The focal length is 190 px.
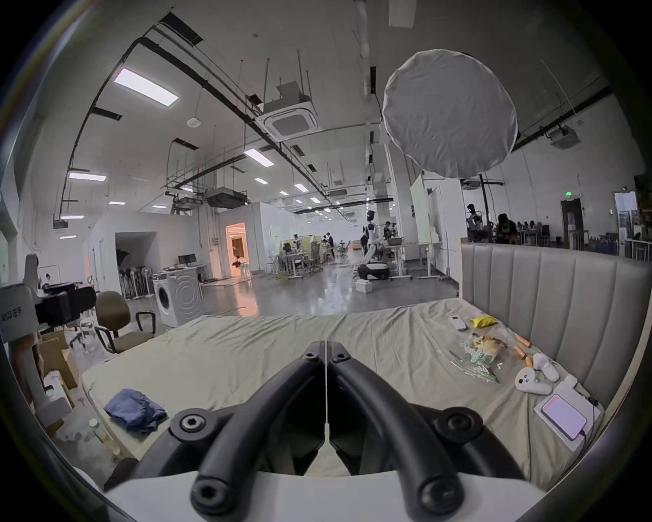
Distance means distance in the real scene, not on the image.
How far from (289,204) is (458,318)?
8.069m

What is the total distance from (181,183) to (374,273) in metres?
6.888

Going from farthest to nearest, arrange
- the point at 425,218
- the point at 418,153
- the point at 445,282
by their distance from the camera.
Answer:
the point at 425,218, the point at 445,282, the point at 418,153

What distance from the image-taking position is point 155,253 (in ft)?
17.231

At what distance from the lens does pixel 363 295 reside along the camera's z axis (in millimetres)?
3184

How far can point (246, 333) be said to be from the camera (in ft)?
3.270

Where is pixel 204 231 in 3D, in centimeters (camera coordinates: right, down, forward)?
(-508.1, -125.1, 699.7)

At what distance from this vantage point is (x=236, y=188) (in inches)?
298.76

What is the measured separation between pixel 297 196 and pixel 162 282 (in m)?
6.753

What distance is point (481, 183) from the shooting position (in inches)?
42.73

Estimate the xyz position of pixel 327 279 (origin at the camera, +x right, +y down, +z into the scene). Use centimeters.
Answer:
(2.5, 47.8, 509.4)

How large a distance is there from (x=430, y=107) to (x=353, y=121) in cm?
615.9

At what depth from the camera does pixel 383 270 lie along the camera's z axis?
4079 mm

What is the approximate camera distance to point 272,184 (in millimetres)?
7947

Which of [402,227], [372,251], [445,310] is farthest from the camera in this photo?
[402,227]

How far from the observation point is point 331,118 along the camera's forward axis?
5.303m

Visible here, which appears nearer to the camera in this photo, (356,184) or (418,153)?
(418,153)

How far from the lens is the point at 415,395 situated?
417 mm

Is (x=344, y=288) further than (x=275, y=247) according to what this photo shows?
No

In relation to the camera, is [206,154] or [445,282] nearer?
[445,282]

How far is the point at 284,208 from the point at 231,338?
7.739 metres

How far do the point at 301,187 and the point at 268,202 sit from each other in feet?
5.236

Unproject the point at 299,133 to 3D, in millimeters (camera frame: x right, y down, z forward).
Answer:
(-557, -2602, 3366)
